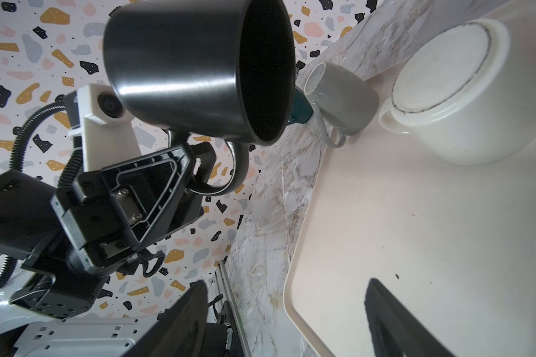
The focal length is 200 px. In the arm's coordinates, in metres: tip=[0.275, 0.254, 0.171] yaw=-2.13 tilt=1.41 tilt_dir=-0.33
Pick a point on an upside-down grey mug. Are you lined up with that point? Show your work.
Upside-down grey mug: pixel (343, 100)
Spot straight below the gripper: (455, 338)
Gap right in the picture ≈ 0.023 m (measured in the arm's xy plane; from this camera angle, the point appears left of the landing spot)
Gap up in the picture ≈ 0.256 m
Picture right, in the arm's axes = (cos(yaw), sin(yaw)) = (cos(-2.13), sin(-2.13)) = (-0.531, -0.848)
Picture up, in the arm's axes = (-sin(yaw), cos(yaw)) = (0.848, -0.531)
Move = gap right × picture right + gap up × picture up = 0.023 × (-0.531, -0.848) + 0.256 × (0.848, -0.531) = (0.205, -0.155) m
Target = tip + move = (0.275, 0.254) + (0.205, -0.155) = (0.480, 0.099) m
Length of the move = √(0.205² + (-0.155)²) = 0.257 m
Lined up (within 0.02 m)? 0.257 ≥ 0.02, so no
